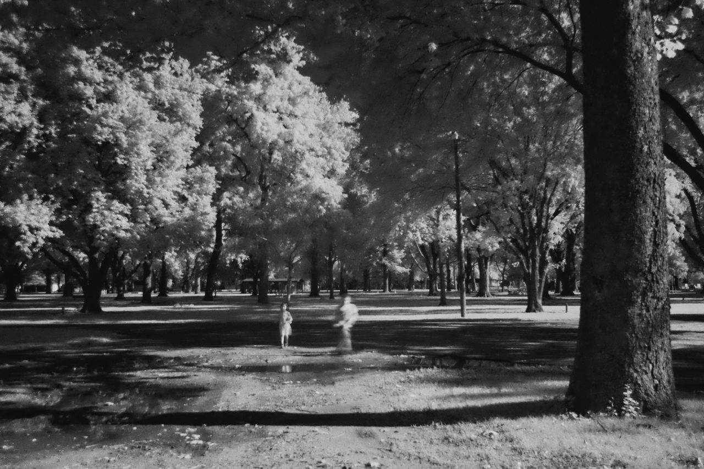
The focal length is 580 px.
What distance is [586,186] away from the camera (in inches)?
269

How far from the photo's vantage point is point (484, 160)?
70.3ft

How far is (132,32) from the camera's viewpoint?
8.98 meters

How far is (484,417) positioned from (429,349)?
8.06 metres

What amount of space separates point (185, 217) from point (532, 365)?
23353 millimetres

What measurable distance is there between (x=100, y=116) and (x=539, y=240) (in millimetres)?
21685

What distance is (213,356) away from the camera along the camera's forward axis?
14062 millimetres

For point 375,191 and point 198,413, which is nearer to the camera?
point 198,413

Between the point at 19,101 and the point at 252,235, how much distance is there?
1691 cm

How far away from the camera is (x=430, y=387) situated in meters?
9.19

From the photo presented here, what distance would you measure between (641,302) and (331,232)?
40.1 m

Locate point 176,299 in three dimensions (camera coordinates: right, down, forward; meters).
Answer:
(-17.03, 6.29, 56.12)

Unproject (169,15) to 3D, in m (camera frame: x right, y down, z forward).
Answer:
(-2.77, -3.33, 8.80)

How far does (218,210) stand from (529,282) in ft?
70.4

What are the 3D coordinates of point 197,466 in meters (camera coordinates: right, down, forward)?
(-1.45, 2.18, 5.43)

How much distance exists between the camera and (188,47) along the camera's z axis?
30.3 feet

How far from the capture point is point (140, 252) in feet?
97.0

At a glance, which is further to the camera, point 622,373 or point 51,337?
point 51,337

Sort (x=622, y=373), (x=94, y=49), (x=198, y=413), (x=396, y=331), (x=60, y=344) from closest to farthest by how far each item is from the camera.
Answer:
(x=622, y=373) → (x=198, y=413) → (x=94, y=49) → (x=60, y=344) → (x=396, y=331)

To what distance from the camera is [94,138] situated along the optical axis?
24.9 m

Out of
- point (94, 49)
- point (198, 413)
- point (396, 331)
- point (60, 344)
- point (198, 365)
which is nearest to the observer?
point (198, 413)

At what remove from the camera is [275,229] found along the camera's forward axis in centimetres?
3669

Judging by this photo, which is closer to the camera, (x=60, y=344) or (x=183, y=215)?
(x=60, y=344)
